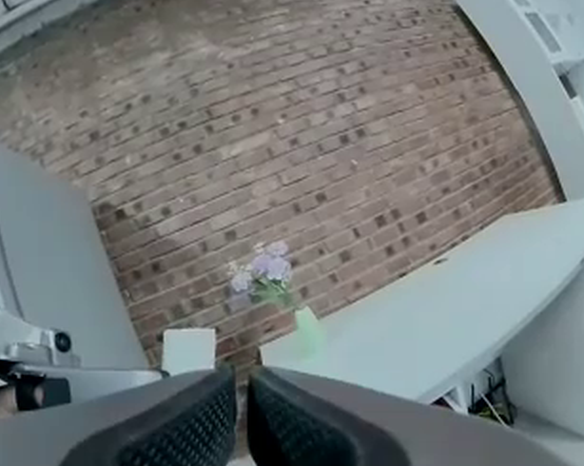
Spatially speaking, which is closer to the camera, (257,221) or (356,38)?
(257,221)

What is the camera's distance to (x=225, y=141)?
1104 mm

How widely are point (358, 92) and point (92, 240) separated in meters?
1.259

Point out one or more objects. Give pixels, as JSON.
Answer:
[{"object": "cylinder", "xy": [189, 349]}]

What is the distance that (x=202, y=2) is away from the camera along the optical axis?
114.0cm

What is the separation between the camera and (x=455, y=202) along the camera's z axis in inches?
49.67

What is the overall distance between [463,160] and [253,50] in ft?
3.627

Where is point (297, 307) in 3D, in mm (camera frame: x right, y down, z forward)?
(26, 288, 1111)

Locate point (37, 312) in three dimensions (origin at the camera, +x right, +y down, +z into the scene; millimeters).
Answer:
(-500, 172, 428)

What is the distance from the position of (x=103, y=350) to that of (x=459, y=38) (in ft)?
7.170

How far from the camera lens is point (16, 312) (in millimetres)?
362

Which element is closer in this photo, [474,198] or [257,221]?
[257,221]

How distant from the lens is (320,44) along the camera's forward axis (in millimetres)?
1218

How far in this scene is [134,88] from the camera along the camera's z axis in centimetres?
105.2

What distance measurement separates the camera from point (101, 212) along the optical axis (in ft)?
3.262

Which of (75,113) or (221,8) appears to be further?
(221,8)

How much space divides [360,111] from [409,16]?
29.71 inches

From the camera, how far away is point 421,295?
0.895 m
